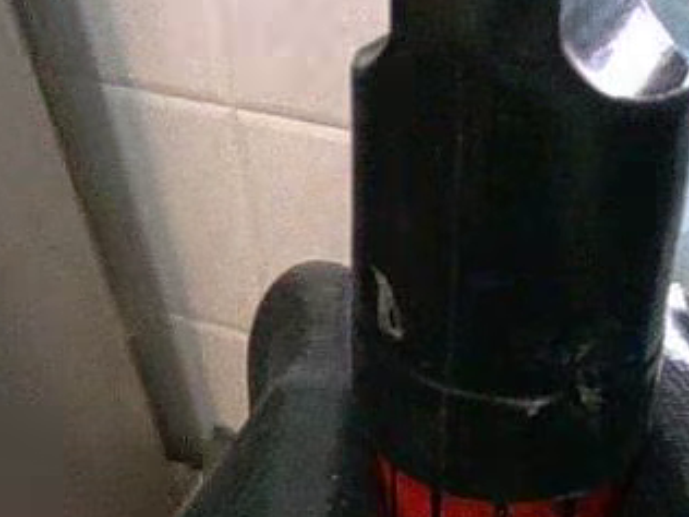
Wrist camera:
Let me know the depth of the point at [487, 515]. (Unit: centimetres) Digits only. 6.6
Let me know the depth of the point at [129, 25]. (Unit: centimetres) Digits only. 65.3
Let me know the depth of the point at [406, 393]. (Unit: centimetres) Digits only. 6.5
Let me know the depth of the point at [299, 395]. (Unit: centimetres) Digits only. 7.3
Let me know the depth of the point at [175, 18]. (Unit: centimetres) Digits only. 62.9
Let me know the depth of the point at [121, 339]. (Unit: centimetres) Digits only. 72.0
